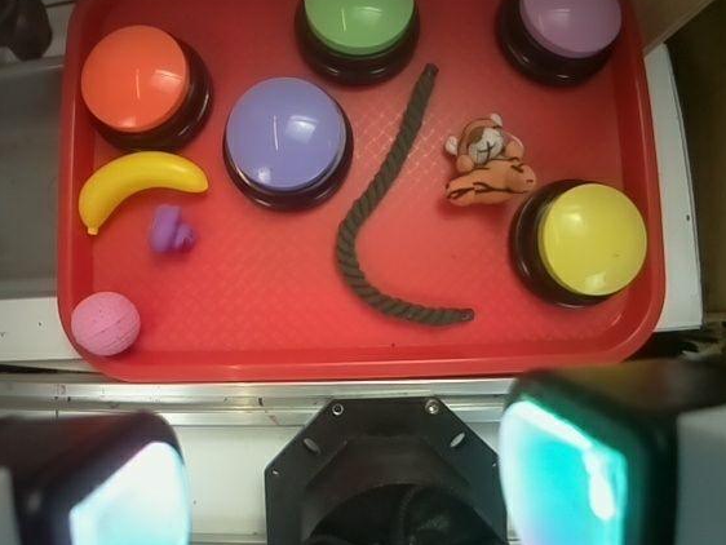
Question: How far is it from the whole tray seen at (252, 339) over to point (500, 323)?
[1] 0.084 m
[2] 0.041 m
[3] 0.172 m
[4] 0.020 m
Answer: [3] 0.172 m

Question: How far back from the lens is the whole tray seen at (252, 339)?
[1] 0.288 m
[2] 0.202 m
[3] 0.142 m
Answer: [1] 0.288 m

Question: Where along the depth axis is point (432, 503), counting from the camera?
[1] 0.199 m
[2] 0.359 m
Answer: [1] 0.199 m

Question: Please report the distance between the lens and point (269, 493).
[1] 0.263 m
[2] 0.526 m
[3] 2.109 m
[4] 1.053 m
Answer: [1] 0.263 m

